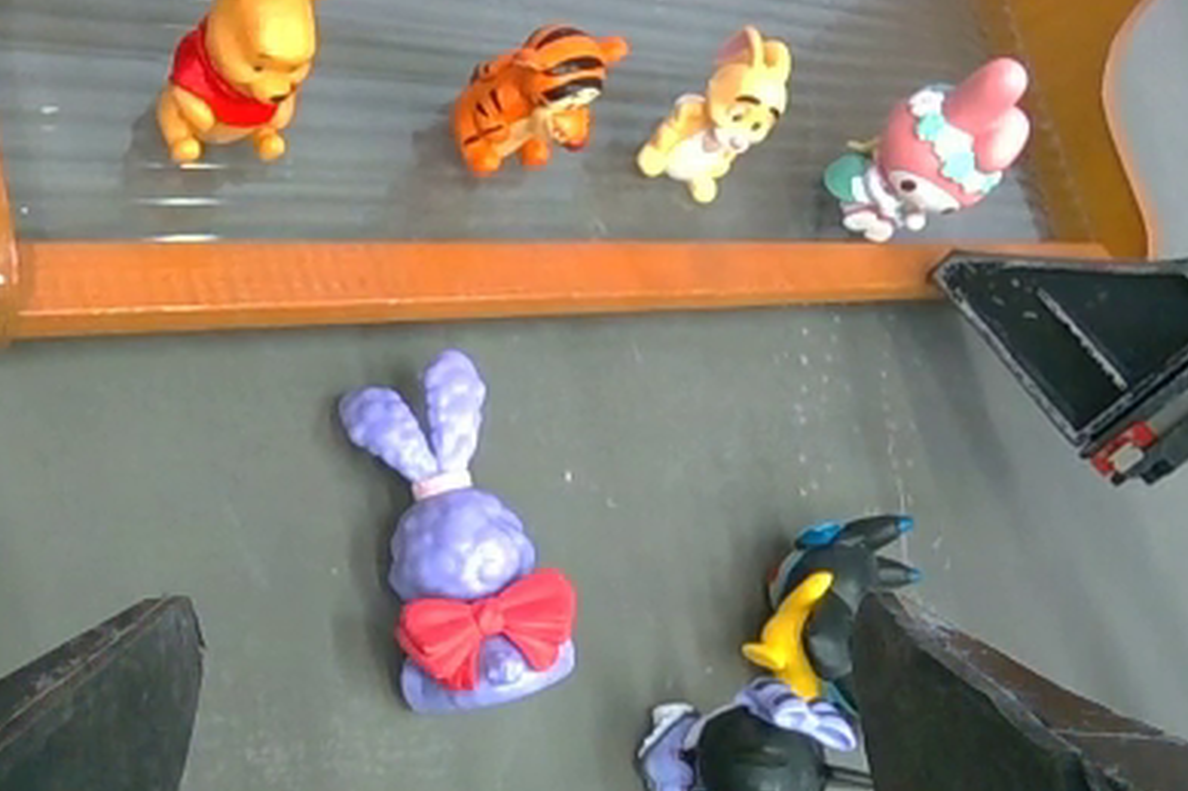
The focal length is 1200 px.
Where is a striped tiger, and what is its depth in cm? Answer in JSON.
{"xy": [532, 87], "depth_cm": 31.0}
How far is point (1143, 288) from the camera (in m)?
0.385
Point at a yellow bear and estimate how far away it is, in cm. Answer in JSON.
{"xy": [242, 65], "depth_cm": 26.4}
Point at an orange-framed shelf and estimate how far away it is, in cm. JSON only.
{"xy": [529, 282], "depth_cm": 33.0}
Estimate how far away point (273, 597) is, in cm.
29.0
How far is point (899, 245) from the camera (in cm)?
43.6
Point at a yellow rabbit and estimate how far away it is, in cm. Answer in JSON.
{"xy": [719, 111], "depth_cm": 35.7}
